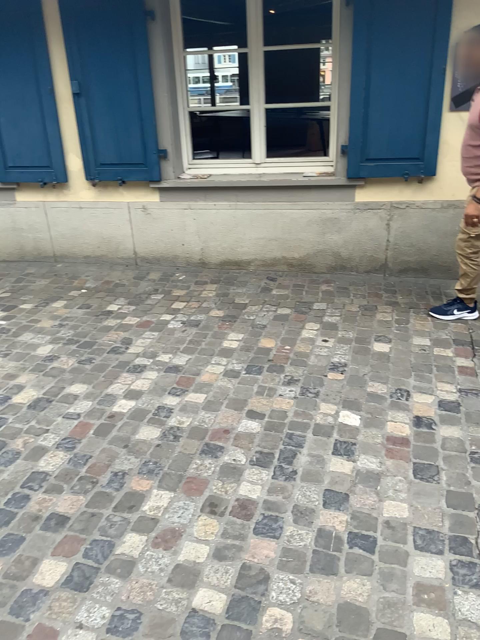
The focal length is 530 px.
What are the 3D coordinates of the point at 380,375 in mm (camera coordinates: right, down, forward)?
(697, 306, 2631)

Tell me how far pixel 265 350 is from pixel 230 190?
1.48 metres

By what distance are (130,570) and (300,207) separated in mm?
2743

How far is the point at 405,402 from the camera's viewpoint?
2416 mm

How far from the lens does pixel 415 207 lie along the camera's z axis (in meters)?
3.63

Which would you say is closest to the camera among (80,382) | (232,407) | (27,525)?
(27,525)

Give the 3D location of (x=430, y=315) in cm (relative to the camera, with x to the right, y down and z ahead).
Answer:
(116, 1, 323)

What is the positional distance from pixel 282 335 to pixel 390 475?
121cm

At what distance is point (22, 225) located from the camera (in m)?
4.33

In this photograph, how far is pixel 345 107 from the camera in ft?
11.3

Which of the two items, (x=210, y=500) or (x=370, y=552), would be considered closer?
(x=370, y=552)

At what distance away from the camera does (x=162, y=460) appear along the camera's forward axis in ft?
6.95

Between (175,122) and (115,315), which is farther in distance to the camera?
(175,122)

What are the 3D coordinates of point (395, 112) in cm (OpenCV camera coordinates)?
(100, -128, 340)

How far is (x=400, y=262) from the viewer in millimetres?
3811

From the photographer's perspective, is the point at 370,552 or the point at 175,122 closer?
the point at 370,552

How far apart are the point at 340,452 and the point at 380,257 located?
2048 mm

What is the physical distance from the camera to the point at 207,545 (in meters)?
1.73

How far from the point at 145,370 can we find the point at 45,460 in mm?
743

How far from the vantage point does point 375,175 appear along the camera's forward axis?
3.59 m

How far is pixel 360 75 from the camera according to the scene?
336cm

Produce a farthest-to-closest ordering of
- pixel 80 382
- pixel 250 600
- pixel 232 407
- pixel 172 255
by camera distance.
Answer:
pixel 172 255, pixel 80 382, pixel 232 407, pixel 250 600

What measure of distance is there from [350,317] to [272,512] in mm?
1633
